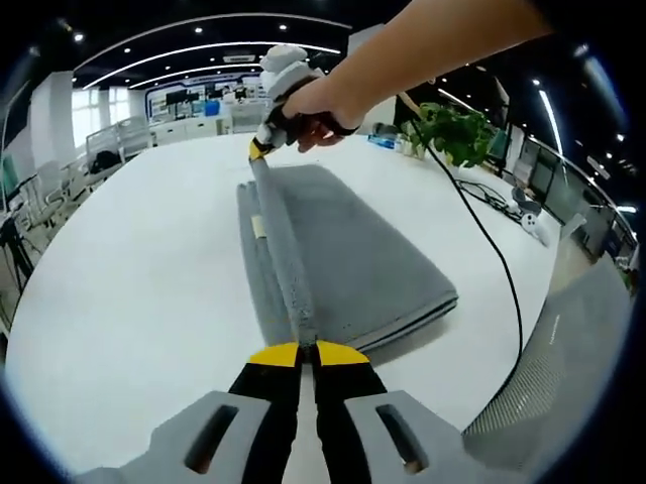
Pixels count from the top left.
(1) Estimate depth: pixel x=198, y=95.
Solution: 383.5 cm
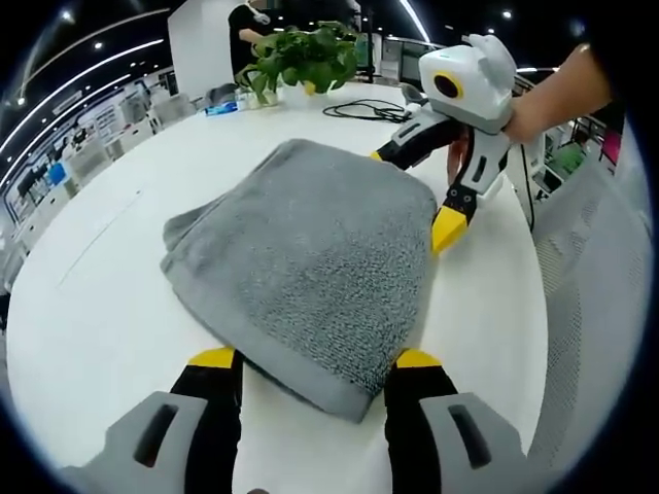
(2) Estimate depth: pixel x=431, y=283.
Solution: 15.7 cm
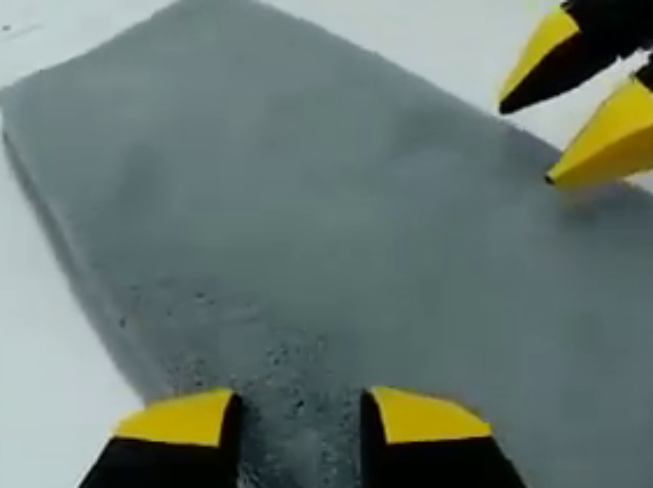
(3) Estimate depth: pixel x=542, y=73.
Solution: 17.4 cm
